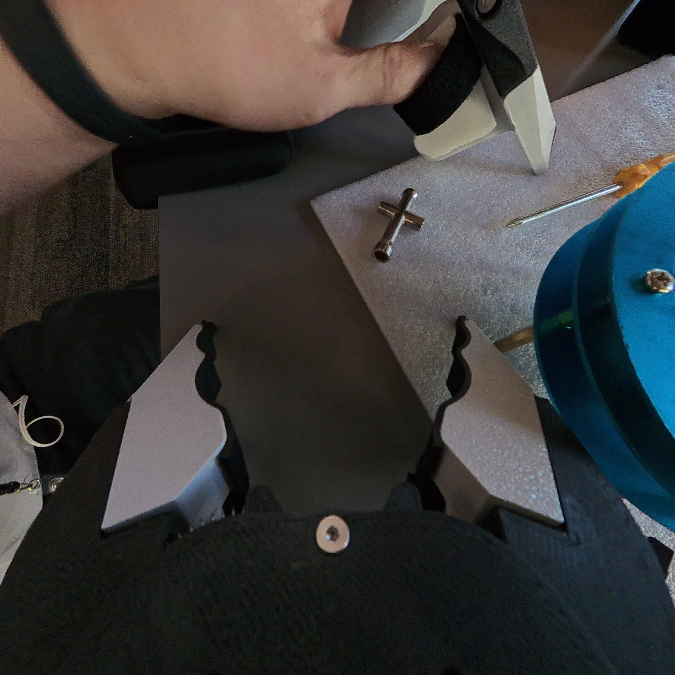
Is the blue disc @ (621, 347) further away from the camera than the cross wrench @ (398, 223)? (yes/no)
No
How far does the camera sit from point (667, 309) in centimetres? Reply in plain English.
The distance from the camera to point (667, 309) is 7.1 cm.
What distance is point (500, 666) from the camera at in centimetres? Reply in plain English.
Measured from the camera, point (500, 666) is 3.7 cm away.
